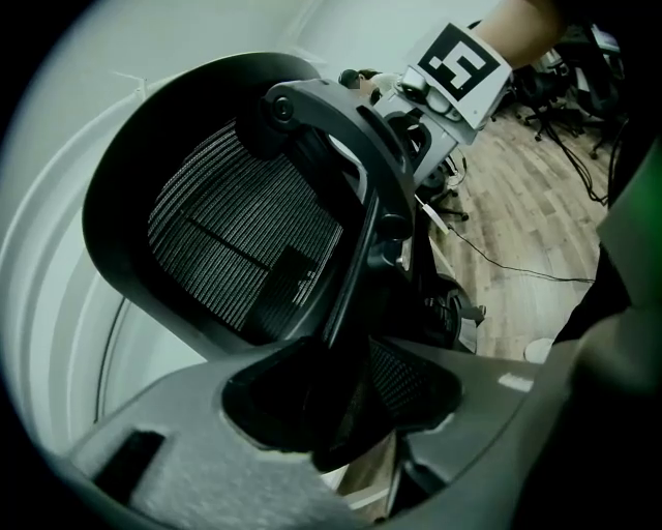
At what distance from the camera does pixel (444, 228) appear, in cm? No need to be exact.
73
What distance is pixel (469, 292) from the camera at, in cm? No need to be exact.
78
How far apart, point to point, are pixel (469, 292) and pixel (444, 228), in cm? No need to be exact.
44
